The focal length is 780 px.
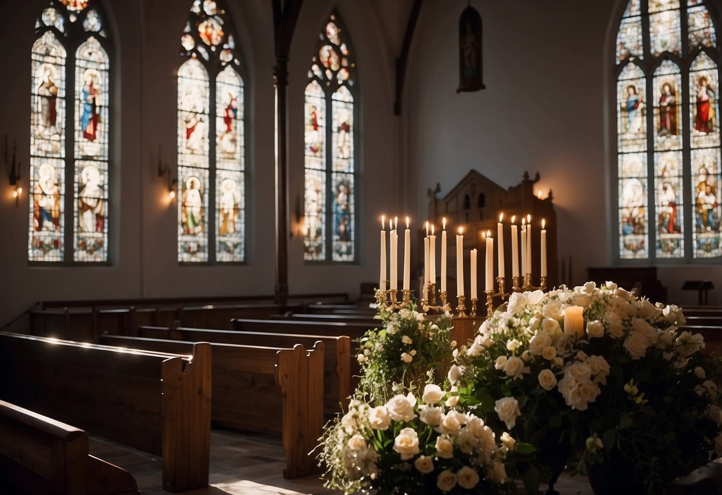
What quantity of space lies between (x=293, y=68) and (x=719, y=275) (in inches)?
269

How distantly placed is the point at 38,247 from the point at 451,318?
786cm

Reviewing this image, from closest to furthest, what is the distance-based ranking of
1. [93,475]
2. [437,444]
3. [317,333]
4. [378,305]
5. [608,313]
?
[437,444] → [608,313] → [93,475] → [378,305] → [317,333]

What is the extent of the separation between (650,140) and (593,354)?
33.1 feet

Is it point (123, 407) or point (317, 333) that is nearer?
point (123, 407)

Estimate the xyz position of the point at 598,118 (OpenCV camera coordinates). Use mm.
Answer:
(3431, -1870, 11320)

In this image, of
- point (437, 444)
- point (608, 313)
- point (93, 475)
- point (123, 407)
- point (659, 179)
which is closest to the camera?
point (437, 444)

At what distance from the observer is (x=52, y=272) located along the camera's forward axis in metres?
9.83

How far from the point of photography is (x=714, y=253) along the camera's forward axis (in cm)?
1055

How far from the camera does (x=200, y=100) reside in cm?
1150

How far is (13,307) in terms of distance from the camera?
949 cm

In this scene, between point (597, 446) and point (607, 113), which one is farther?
point (607, 113)

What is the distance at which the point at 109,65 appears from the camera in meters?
10.7

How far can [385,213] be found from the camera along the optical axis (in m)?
13.4

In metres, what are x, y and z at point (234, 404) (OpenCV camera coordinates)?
(-0.86, 1.07, 5.34)

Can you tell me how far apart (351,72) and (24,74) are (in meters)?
5.29

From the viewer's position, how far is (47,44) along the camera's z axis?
10.2 m

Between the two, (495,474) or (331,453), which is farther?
(331,453)

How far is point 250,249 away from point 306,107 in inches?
99.1

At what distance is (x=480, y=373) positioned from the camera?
1.95m

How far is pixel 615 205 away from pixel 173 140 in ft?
20.8

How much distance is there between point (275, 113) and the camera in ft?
37.7

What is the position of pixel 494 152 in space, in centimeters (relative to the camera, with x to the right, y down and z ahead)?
(208, -148, 1219)
